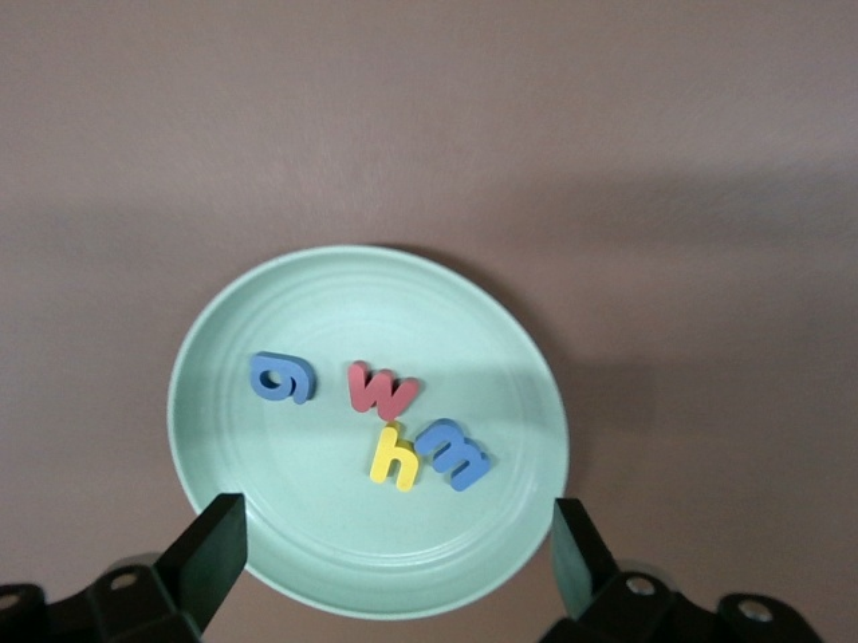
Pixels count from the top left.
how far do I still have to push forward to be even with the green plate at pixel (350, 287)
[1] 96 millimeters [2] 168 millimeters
[1]
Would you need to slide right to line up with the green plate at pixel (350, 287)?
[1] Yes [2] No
[2]
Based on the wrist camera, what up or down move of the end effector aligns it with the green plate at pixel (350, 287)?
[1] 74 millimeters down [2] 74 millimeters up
[2]
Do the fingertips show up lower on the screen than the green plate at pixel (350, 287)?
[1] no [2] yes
[2]
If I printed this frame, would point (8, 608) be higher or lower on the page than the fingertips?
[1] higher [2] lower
[2]
